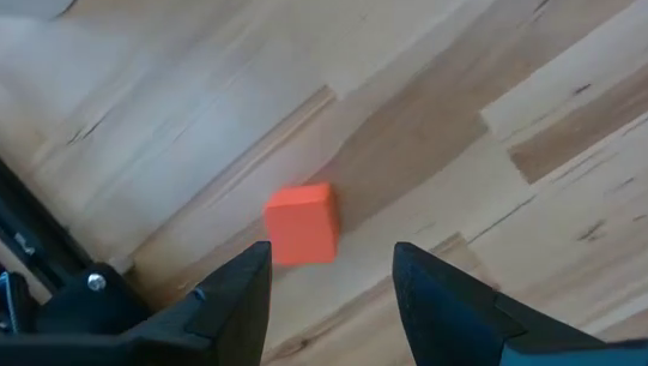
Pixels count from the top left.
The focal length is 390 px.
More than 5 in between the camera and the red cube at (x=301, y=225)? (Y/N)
Y
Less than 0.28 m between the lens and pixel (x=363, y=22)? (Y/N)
Y
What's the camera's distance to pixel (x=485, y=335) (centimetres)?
6.6
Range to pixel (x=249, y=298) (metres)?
0.074
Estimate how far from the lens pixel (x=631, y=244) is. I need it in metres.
0.196
